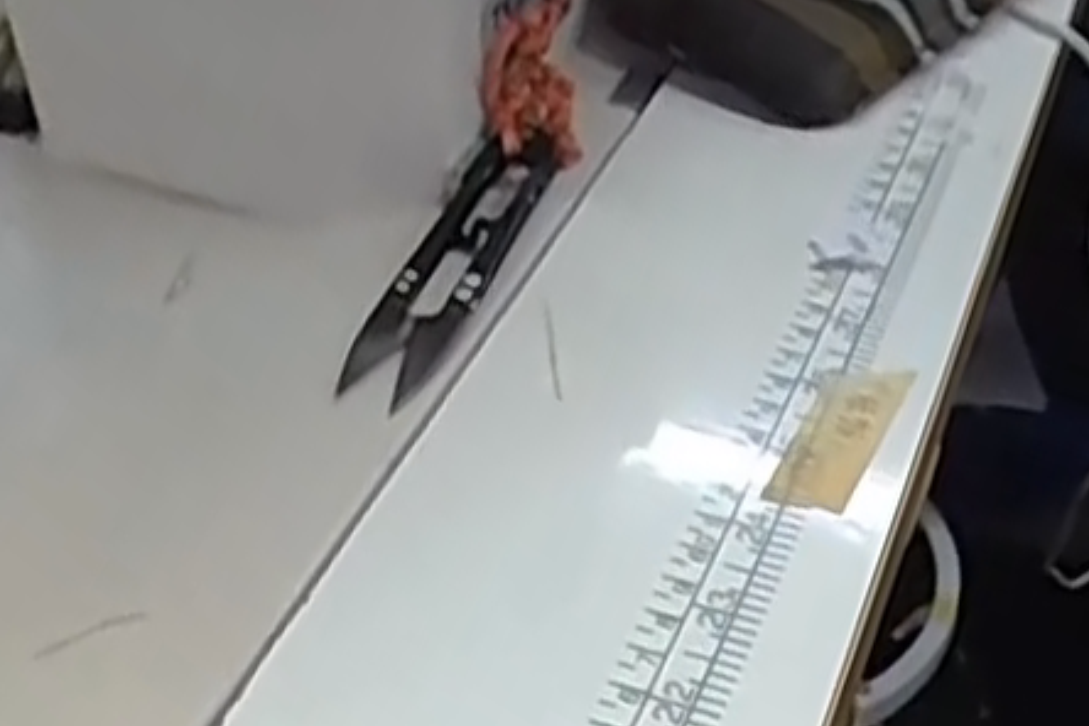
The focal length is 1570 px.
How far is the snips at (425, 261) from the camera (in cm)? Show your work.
Edge pixels: (557, 156), (390, 410)
Real size: about 7.4 cm
Size in pixels = sqrt((557 - 390)^2 + (410 - 156)^2) = 304 px
Depth = focal length * real size / size in pixels = 1570 * 7.4 / 304 = 38.2 cm
